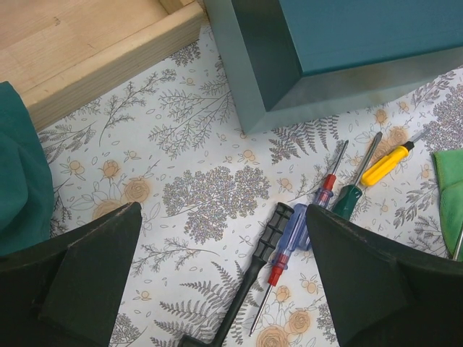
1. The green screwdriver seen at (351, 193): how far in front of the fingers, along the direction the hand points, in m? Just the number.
0.131
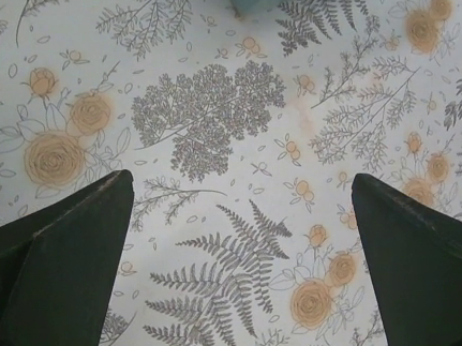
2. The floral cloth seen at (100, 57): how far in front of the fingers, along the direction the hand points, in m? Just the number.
0.159
